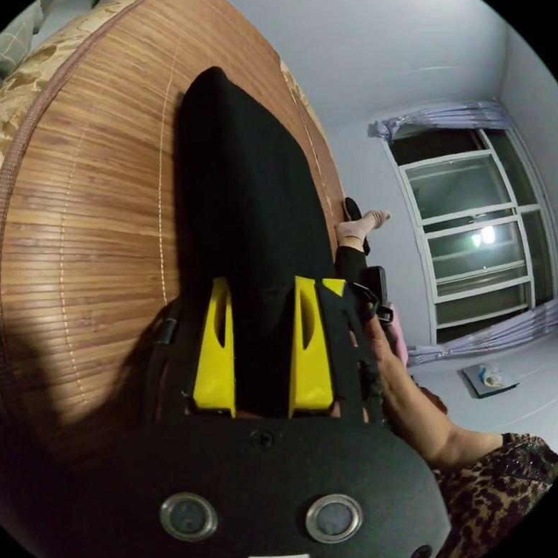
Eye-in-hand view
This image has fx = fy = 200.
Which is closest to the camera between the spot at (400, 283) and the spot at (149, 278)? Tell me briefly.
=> Going with the spot at (149, 278).
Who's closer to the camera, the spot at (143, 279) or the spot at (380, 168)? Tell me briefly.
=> The spot at (143, 279) is closer.
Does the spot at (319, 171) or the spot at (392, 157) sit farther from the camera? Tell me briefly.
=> Farther: the spot at (392, 157)
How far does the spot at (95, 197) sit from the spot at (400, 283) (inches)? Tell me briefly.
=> About 112.5 inches.
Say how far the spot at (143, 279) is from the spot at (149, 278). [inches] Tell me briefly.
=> About 0.2 inches, straight-line.
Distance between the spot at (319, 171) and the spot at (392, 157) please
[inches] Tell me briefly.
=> Best guess: 93.9 inches.
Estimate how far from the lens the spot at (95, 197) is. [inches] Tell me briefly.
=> Around 4.0 inches.
